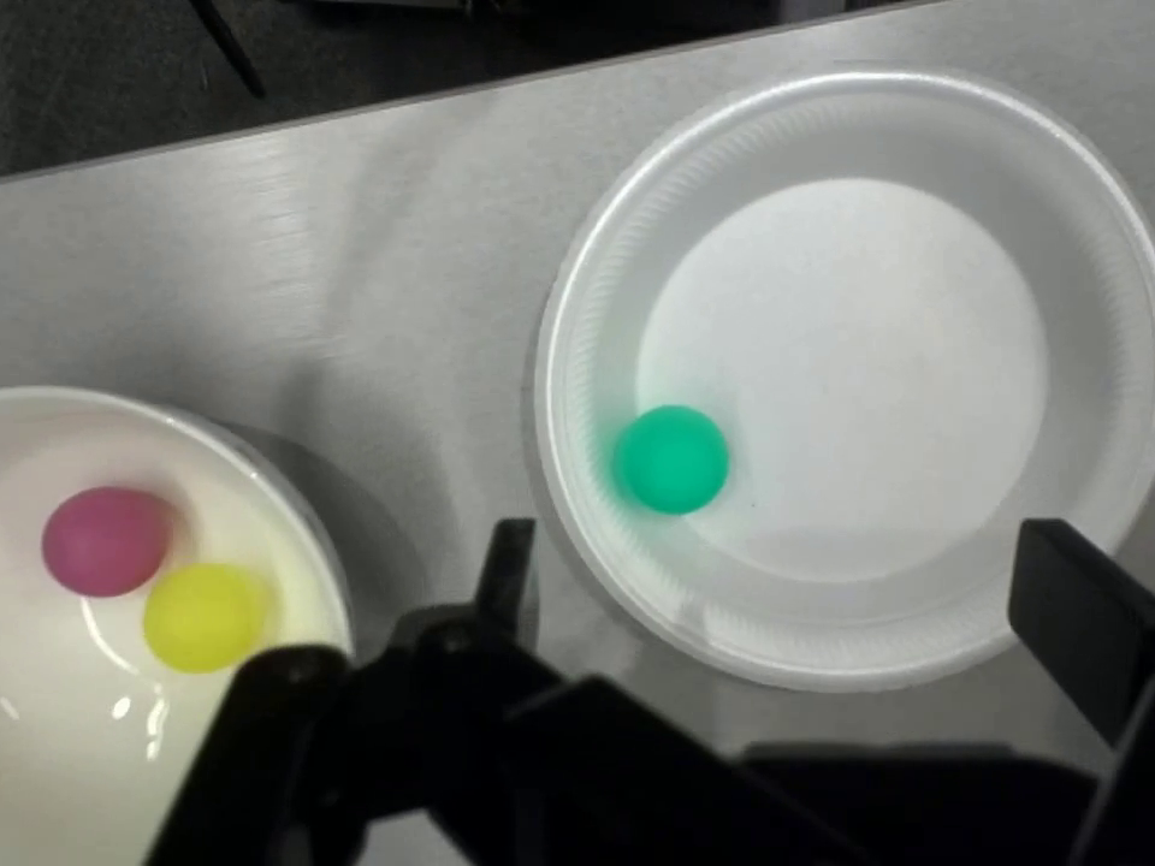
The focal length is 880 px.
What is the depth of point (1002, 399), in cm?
33.3
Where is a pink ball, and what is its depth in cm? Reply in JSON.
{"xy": [107, 527], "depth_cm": 30.3}
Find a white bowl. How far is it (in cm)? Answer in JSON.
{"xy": [862, 274], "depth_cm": 32.6}
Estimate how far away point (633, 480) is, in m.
0.317
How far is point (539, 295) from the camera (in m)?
0.334
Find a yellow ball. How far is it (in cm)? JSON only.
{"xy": [208, 599], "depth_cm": 31.5}
